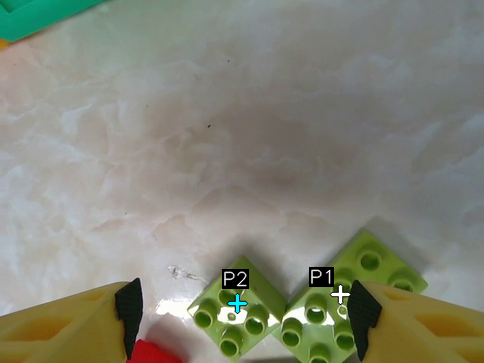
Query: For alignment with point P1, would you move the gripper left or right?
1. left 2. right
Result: 2
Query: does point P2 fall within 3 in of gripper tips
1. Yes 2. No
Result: 1
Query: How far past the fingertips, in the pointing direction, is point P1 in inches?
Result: 0.9 in.
